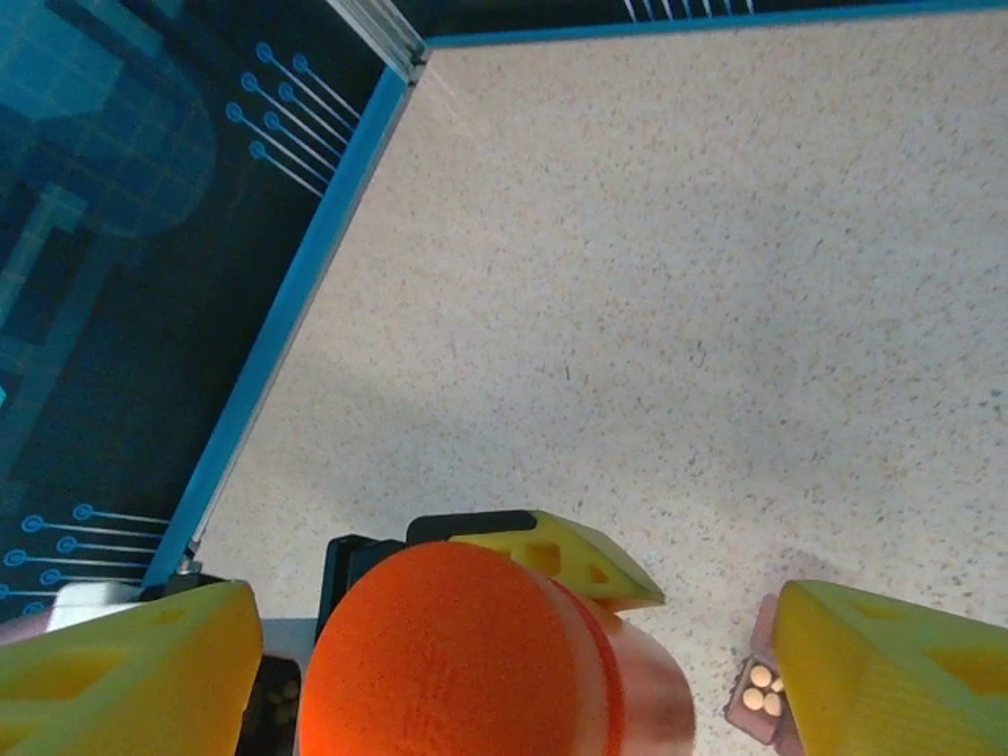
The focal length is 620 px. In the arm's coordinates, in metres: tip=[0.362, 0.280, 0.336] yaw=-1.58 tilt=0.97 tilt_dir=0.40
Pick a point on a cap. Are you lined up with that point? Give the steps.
Cap: at (432, 655)
Going straight down, the gripper lands at: (517, 613)
Gap right in the image ~ -0.013 m
Gap up in the image ~ -0.006 m
Image right, in the arm's axes = (cos(yaw), sin(yaw)) = (cos(-1.58), sin(-1.58)) = (-0.009, -1.000)
Image up, in the arm's axes = (-sin(yaw), cos(yaw)) = (1.000, -0.009)
Move = gap right * image right + gap up * image up = -0.013 * (-0.009, -1.000) + (-0.006) * (1.000, -0.009) = (-0.006, 0.013) m
New position = tip + move = (0.362, 0.280) + (-0.006, 0.013) = (0.356, 0.293) m
Distance to move = sqrt((-0.006)**2 + 0.013**2) = 0.014 m
Lined up (within 0.02 m)? 0.014 < 0.02, so yes
